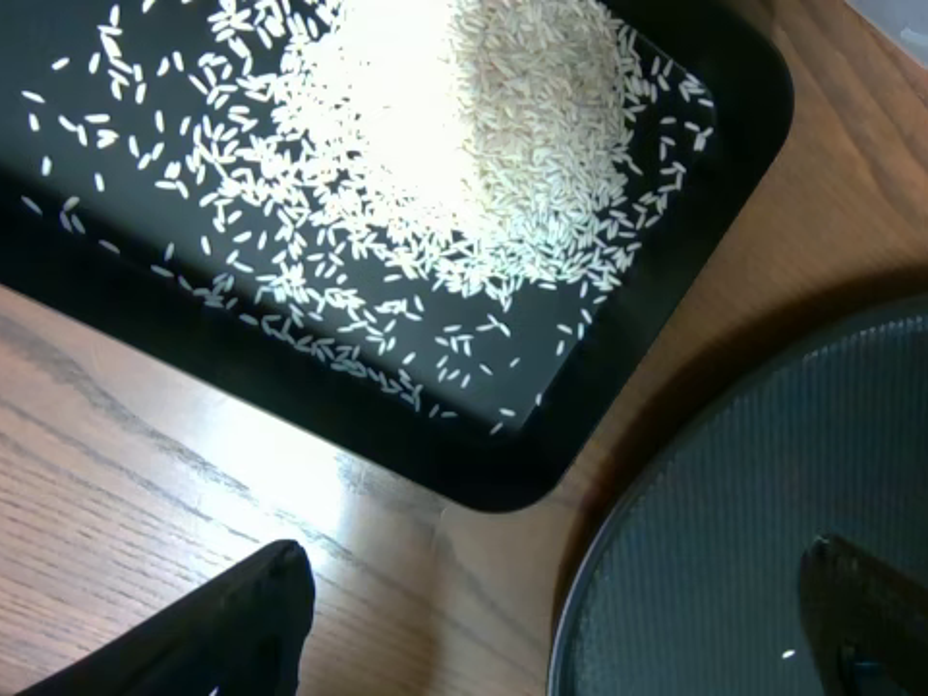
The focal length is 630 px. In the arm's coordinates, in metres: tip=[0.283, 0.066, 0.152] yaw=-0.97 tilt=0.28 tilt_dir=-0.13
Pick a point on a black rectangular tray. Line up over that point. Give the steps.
Black rectangular tray: pixel (490, 470)
Going straight down, the gripper lands at: (478, 334)
Gap right in the image: about 0.003 m
Gap up in the image: about -0.052 m
Image right, in the arm's axes = (cos(yaw), sin(yaw)) = (cos(-0.97), sin(-0.97)) = (0.565, -0.825)
Image up, in the arm's axes = (-sin(yaw), cos(yaw)) = (0.825, 0.565)
Move = gap right * image right + gap up * image up = 0.003 * (0.565, -0.825) + (-0.052) * (0.825, 0.565) = (-0.041, -0.032) m
New position = tip + move = (0.283, 0.066) + (-0.041, -0.032) = (0.242, 0.034) m
Length of the move = sqrt((-0.041)^2 + (-0.032)^2) = 0.052 m
Lined up before the move (within 0.02 m)? 0.052 >= 0.02, so no
